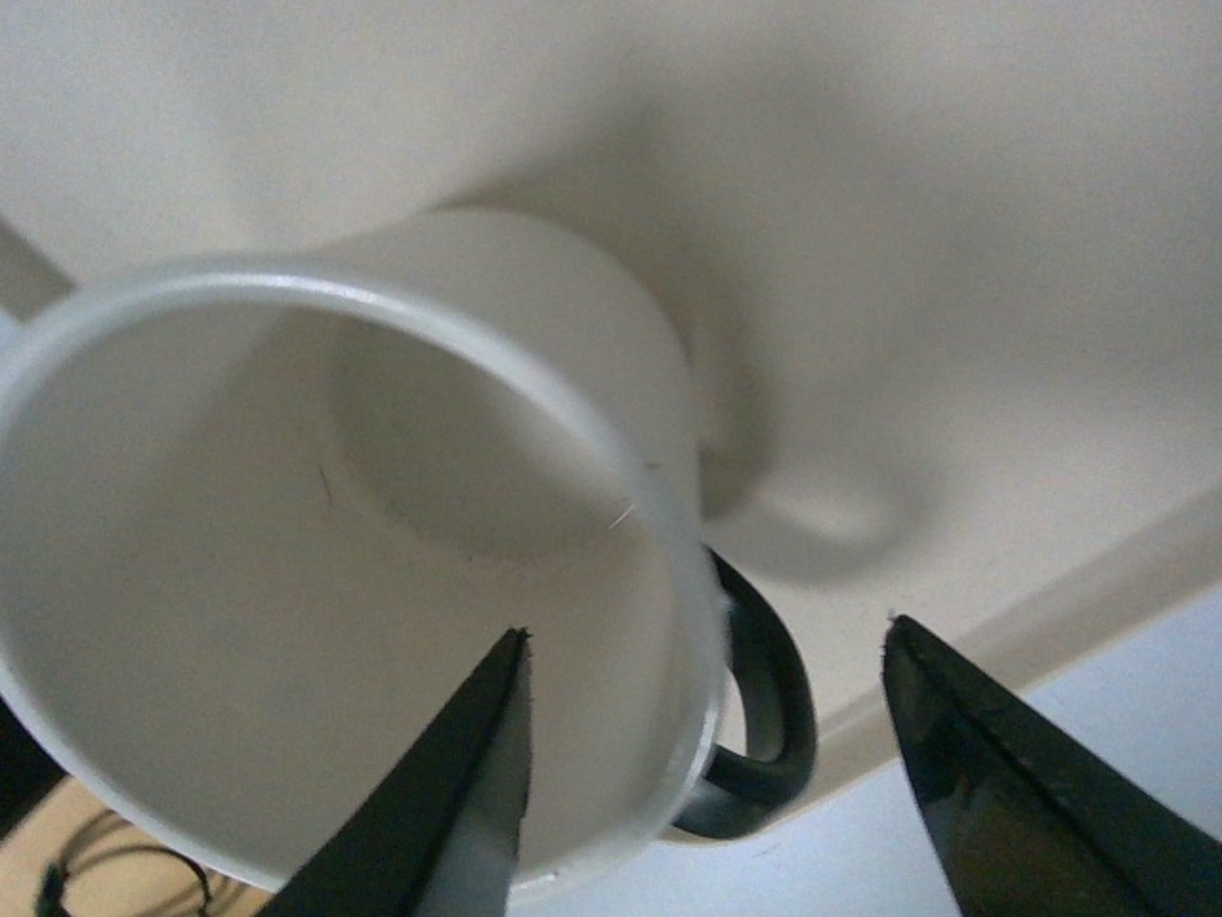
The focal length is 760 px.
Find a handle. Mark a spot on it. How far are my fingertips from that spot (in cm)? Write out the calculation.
Where the fingertips would meet: at (671, 638), depth ≈ 10.0 cm
Handle: at (768, 713), depth ≈ 12.4 cm
Forward = object depth - fingertip depth = 12.4 - 10.0 = 2.4 cm
Right of the fingertips ≈ 1.8 cm
Down from the fingertips ≈ 1.8 cm
Straight-line distance = sqrt(forward^2 + right^2 + down^2) = sqrt(2.4^2 + 1.8^2 + 1.8^2) = 3.5 cm
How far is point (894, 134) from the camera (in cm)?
13.9
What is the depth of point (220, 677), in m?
0.12
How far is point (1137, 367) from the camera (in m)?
0.15
